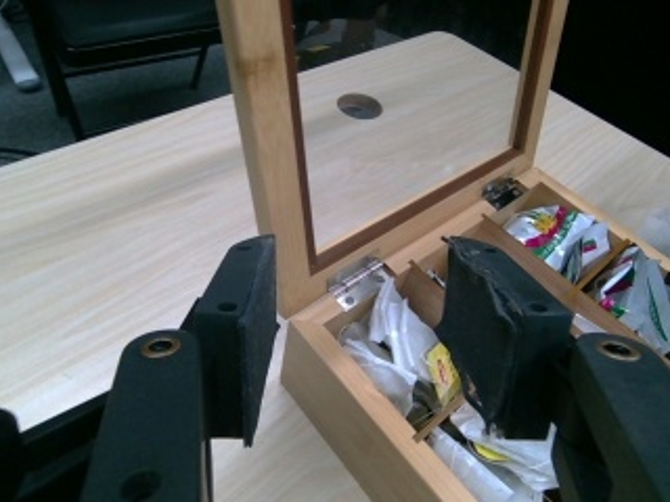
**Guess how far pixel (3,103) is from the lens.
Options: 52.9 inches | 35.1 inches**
52.9 inches

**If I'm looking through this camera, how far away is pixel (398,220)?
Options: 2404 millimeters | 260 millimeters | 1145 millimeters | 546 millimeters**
260 millimeters

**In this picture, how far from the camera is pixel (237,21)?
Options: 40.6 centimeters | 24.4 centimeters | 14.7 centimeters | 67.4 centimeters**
14.7 centimeters

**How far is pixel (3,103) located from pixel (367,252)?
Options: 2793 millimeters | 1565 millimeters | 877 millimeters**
1565 millimeters

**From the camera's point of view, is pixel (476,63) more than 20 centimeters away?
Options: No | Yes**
Yes

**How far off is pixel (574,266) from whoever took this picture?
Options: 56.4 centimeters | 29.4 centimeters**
29.4 centimeters

